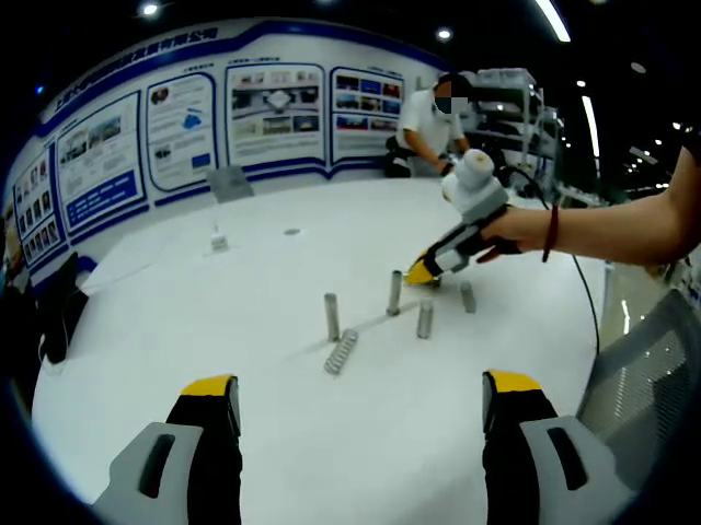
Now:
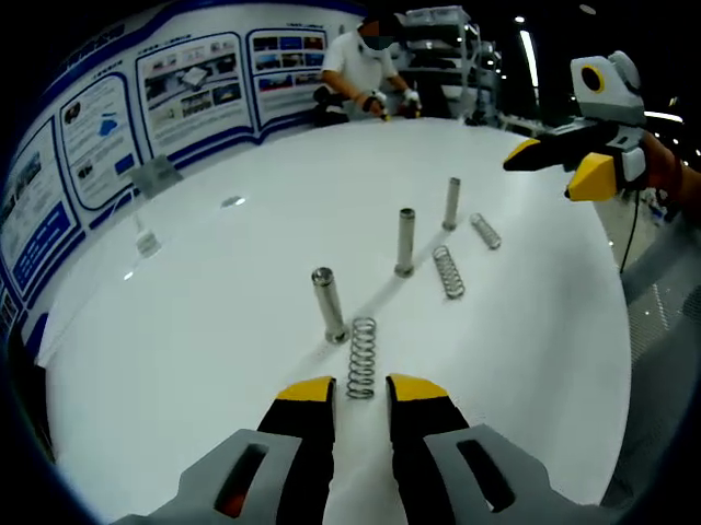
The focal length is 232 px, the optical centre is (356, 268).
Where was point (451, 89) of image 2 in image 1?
[513, 155]
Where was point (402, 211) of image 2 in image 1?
[395, 272]
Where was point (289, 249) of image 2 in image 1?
[324, 280]
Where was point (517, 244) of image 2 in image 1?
[495, 312]
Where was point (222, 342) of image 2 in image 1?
[262, 324]
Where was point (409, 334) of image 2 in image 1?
[377, 349]
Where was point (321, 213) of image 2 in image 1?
[355, 260]
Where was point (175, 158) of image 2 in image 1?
[249, 170]
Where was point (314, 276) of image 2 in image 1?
[326, 296]
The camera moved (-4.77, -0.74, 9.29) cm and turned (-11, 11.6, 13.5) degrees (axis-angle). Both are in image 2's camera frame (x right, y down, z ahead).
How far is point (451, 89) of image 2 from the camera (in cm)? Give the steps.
Same point in image 1: (513, 155)
Lens distortion: too large to triangulate
Depth ~ 269.8 cm
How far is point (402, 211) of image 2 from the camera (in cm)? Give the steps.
Same point in image 1: (395, 272)
Lens distortion: small
Without the rotation = (395, 272) rotated by (11, -11.6, -13.5) degrees = (343, 224)
Shift in x = 343 - 402 = -59 px
Pixels from centre = 343 - 356 = -13 px
Depth = (focal length * move right - pixels from centre * move ahead) / shift = (232 * (-4.77) - (-13) * 9.29) / (-59) = (-1106.64 - (-120.77)) / (-59) = -985.87 / (-59) = 16.7 cm
